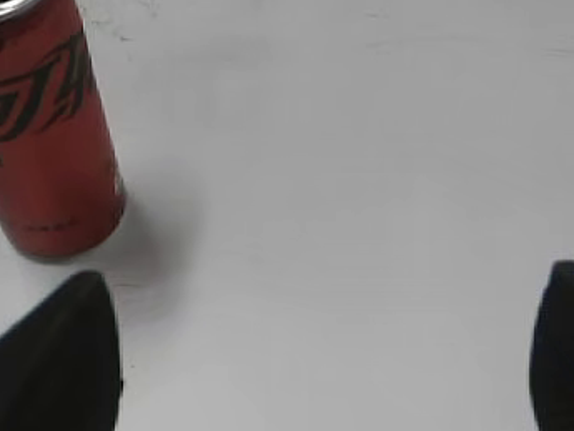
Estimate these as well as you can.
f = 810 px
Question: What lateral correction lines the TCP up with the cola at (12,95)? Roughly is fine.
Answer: To line the gripper up with the cola at (12,95), it needs to move 11cm to the left.

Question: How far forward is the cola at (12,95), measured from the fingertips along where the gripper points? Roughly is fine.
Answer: The approach-axis offset between the TCP and the cola at (12,95) is 17cm.

